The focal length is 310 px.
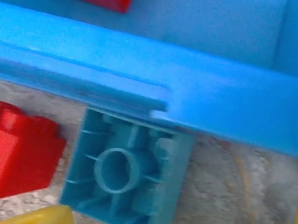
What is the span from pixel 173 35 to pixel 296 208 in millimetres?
78

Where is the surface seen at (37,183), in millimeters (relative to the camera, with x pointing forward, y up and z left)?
(112, -25, 39)

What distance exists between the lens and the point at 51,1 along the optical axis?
0.422ft

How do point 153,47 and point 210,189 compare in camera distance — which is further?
point 210,189

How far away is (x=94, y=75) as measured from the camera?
6.8 cm

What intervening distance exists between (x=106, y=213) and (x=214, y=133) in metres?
0.053

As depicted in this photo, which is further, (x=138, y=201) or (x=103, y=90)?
(x=138, y=201)

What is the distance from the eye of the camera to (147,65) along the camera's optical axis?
64 mm

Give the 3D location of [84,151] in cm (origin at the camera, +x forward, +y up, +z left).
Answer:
(10.3, -1.3, 2.1)

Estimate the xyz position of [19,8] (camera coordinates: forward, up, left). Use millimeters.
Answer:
(72, 24, 29)

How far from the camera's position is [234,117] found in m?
0.058

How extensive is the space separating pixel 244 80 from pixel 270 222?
70mm

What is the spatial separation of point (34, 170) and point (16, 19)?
0.056 m

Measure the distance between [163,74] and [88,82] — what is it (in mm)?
18

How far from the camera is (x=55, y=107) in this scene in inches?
4.94

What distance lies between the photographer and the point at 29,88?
128mm

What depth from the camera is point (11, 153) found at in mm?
94

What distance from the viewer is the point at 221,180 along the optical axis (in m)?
0.111

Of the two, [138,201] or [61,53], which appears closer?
[61,53]

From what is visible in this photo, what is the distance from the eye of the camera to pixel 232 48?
4.45 inches

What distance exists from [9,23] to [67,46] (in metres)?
0.015
